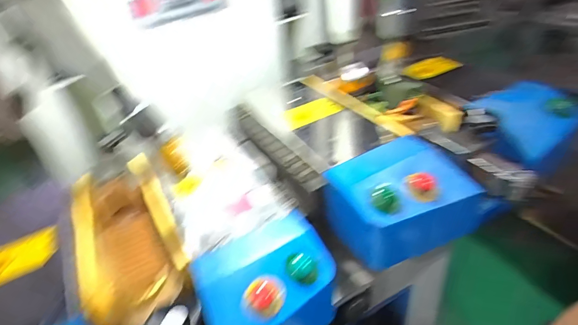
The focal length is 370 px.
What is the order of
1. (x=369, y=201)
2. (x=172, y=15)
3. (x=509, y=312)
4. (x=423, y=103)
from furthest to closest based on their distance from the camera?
(x=509, y=312) → (x=172, y=15) → (x=423, y=103) → (x=369, y=201)

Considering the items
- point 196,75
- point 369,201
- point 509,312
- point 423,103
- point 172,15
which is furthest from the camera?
point 509,312

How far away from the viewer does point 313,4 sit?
1.138 m

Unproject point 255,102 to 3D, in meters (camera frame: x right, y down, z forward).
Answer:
(-0.119, -0.213, 1.302)

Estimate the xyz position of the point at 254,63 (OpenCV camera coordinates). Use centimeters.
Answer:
(-11.4, -32.4, 120.6)

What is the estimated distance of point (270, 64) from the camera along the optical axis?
1203 mm

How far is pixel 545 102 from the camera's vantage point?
2.542 ft

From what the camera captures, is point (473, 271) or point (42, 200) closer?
point (42, 200)

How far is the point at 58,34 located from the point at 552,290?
2.248 m

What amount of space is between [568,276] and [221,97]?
189.4 centimetres

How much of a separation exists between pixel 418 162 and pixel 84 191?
0.713 metres

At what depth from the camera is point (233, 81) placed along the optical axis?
1244 millimetres

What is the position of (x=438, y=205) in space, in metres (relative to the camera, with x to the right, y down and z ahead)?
(0.252, 0.073, 0.619)

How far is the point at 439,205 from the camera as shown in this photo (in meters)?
0.619

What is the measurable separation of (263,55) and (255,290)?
2.727 ft

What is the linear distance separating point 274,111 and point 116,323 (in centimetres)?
88.1

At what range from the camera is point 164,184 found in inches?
30.49

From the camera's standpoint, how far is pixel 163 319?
0.495m

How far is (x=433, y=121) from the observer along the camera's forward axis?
823mm

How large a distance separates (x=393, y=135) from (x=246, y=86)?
0.653 meters

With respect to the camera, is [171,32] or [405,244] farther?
[171,32]

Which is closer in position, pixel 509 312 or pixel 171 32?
pixel 171 32

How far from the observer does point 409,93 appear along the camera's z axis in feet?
2.803
